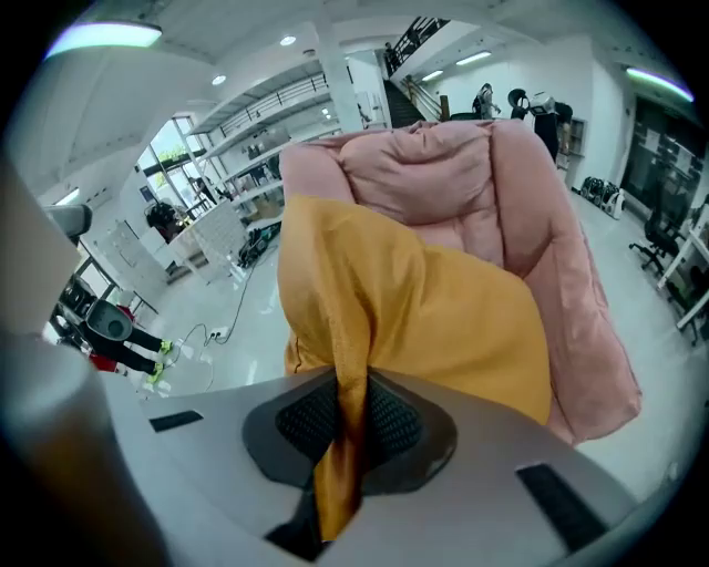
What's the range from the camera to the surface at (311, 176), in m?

Somewhere near 0.287 m.

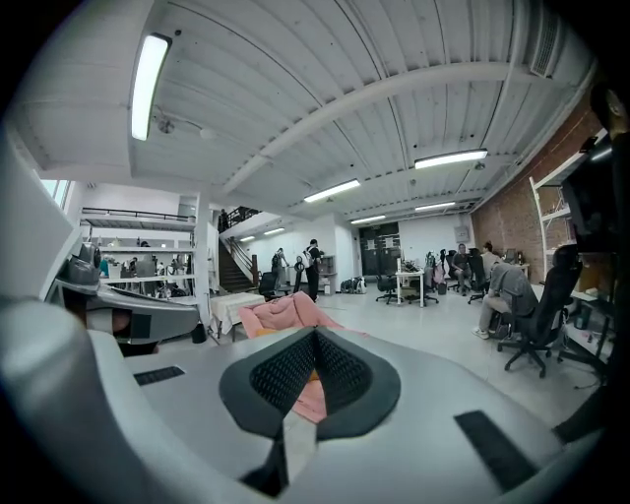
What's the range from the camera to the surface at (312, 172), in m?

Somewhere near 2.730 m.

